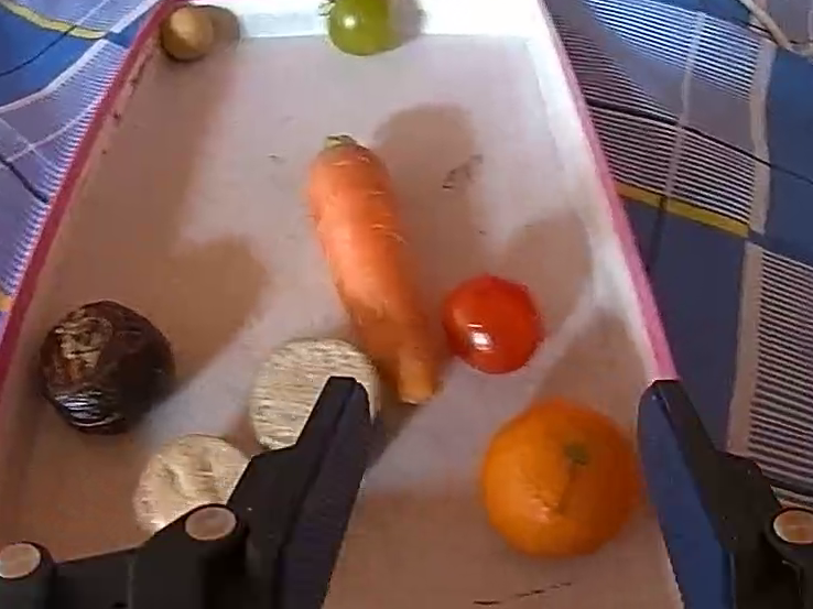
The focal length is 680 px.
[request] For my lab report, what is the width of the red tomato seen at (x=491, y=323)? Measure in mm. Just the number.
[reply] 27
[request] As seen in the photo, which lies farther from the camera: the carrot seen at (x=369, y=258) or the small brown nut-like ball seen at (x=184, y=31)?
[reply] small brown nut-like ball
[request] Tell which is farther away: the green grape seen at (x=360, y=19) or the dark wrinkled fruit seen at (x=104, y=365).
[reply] green grape
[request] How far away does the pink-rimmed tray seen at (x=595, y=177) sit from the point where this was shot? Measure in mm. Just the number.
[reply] 229
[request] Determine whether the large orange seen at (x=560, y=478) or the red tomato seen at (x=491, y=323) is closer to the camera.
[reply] large orange
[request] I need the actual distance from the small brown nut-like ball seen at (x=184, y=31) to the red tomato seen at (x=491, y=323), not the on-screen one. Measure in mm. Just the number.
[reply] 207
